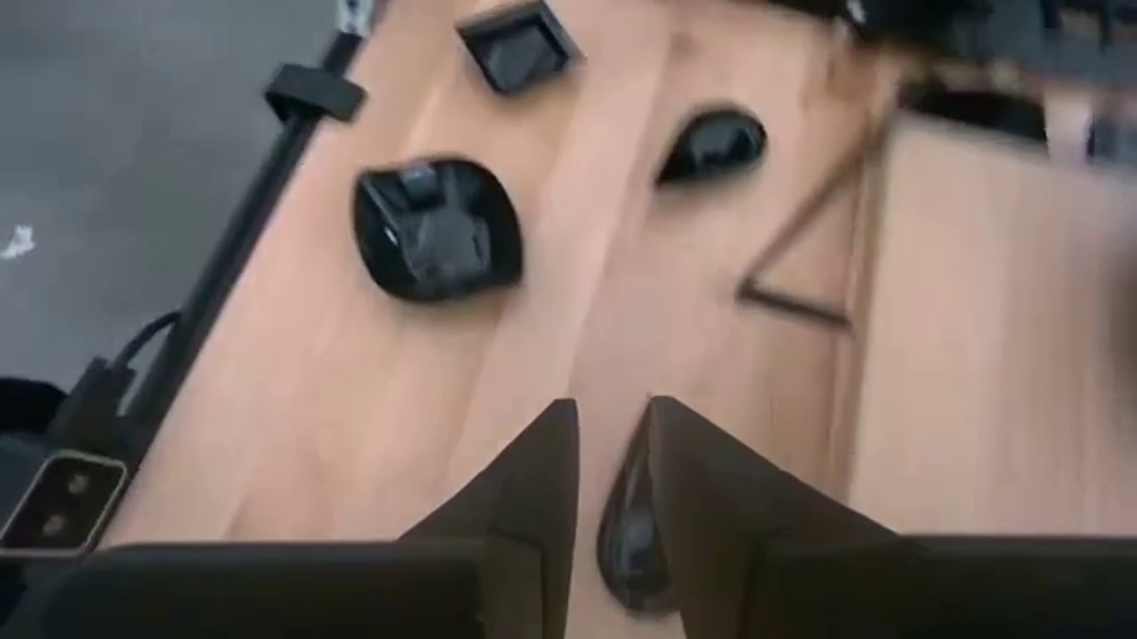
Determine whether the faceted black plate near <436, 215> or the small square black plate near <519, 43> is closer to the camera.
The faceted black plate.
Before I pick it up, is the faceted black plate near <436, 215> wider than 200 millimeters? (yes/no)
No.
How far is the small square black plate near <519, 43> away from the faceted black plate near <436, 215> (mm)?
~142 millimeters.
